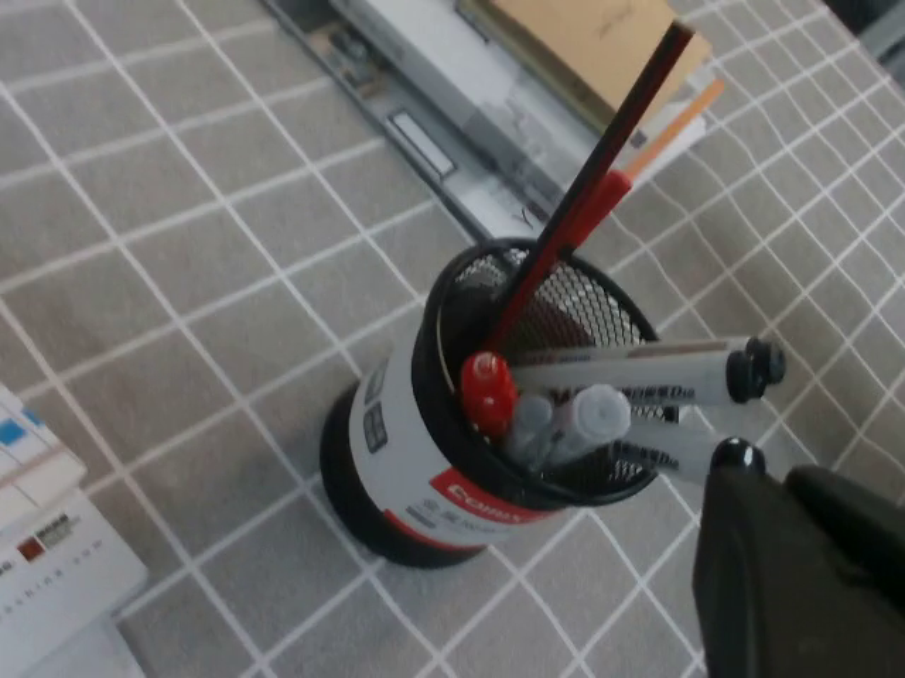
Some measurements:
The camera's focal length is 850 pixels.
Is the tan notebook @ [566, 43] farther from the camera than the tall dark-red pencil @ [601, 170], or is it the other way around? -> The tan notebook
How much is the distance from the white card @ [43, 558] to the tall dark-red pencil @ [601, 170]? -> 20.1 centimetres
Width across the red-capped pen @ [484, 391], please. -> 1.5 centimetres
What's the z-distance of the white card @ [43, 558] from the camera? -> 25.9 centimetres
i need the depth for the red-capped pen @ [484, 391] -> 22.8 centimetres
